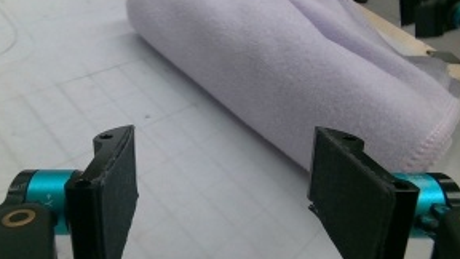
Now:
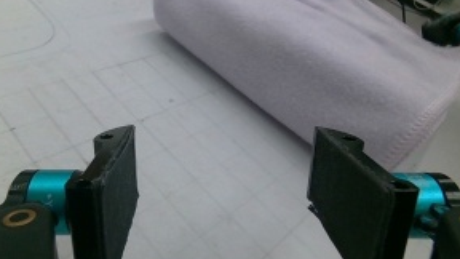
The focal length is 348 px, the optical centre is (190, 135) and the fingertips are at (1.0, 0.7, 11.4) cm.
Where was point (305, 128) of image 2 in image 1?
[297, 148]
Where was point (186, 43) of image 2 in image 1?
[163, 51]
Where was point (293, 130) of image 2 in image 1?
[283, 150]
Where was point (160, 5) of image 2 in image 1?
[133, 10]
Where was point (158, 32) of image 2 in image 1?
[136, 35]
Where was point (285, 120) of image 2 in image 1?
[274, 139]
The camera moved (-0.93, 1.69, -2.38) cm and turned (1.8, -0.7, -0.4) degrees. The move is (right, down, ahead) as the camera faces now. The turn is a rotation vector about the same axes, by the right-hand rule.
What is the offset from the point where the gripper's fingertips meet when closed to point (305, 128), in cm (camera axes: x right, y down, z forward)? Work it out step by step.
Match in image 1: (297, 148)
Lens distortion: small
With the camera's turn undone = (297, 148) rotated by (-1.8, 0.7, 0.4) degrees = (302, 160)
Disparity in y = 160 - 128 = 32 px
Pixels from centre = 160 - 135 = 25 px
Depth = (focal length · move down - pixels from centre · move ahead) / disparity = (348 · 1.69 - 25 · (-2.38)) / 32 = (588.12 - (-59.5)) / 32 = 647.62 / 32 = 20.2 cm
Right of the camera = (x - centre x) · depth / focal length = (305 - 190) · 20.2 / 348 = 6.7 cm
Down from the camera = (y - centre y) · depth / focal length = (128 - 135) · 20.2 / 348 = -0.4 cm
From the fingertips = (right, down, depth) - fingertips = (6.7, -0.4, 20.2) - (1.0, 0.7, 11.4) = (5.7, -1.1, 8.8) cm
Between the fingers? no
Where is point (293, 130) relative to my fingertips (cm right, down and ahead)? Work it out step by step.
Match in image 1: (283, 150)
Lens distortion: small
With the camera's turn undone = (283, 150) rotated by (-1.8, 0.7, 0.4) degrees = (288, 162)
Disparity in y = 162 - 130 = 32 px
Pixels from centre = 162 - 135 = 27 px
Depth = (focal length · move down - pixels from centre · move ahead) / disparity = (348 · 1.69 - 27 · (-2.38)) / 32 = (588.12 - (-64.26)) / 32 = 652.38 / 32 = 20.4 cm
Right of the camera = (x - centre x) · depth / focal length = (293 - 190) · 20.4 / 348 = 6.0 cm
Down from the camera = (y - centre y) · depth / focal length = (130 - 135) · 20.4 / 348 = -0.3 cm
From the fingertips = (right, down, depth) - fingertips = (6.0, -0.3, 20.4) - (1.0, 0.7, 11.4) = (5.0, -1.0, 9.0) cm
Between the fingers? no
